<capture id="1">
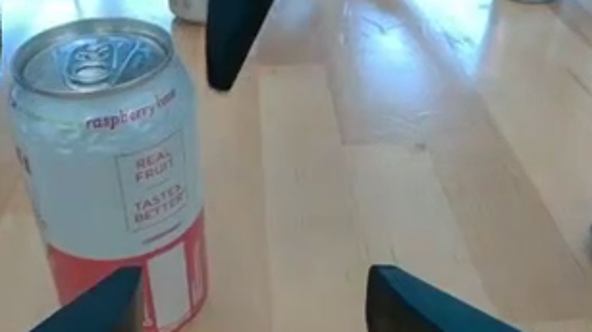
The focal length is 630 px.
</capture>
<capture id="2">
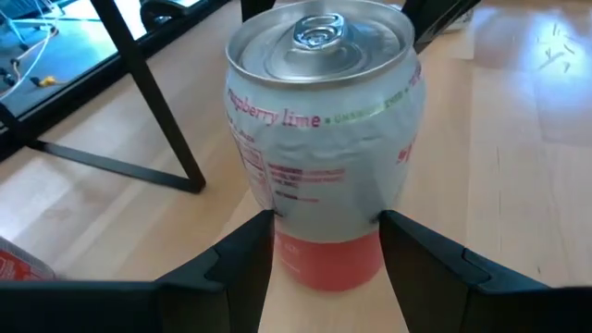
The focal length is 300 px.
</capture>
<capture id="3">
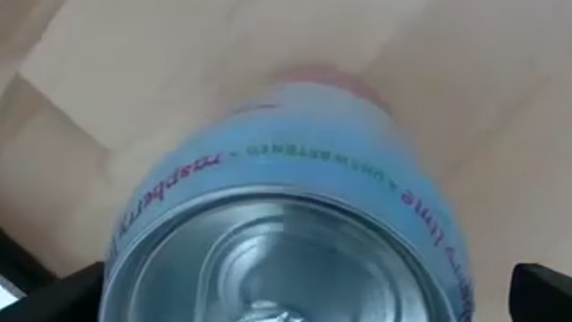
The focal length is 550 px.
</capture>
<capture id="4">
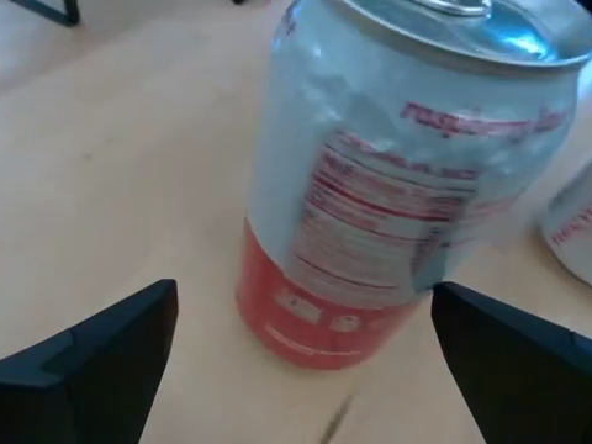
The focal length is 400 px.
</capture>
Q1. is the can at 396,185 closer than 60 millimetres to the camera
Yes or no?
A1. no

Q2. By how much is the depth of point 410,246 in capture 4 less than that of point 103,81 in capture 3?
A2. 99 millimetres

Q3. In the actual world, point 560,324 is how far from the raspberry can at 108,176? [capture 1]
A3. 197 millimetres

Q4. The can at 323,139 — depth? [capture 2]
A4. 80 millimetres

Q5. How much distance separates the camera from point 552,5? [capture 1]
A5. 538 millimetres

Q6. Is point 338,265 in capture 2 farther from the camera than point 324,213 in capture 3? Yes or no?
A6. yes

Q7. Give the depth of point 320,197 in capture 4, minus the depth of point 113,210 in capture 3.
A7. -115 millimetres

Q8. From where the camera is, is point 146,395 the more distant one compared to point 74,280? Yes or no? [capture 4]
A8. no

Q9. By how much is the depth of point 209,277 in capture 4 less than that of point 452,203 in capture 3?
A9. 28 millimetres

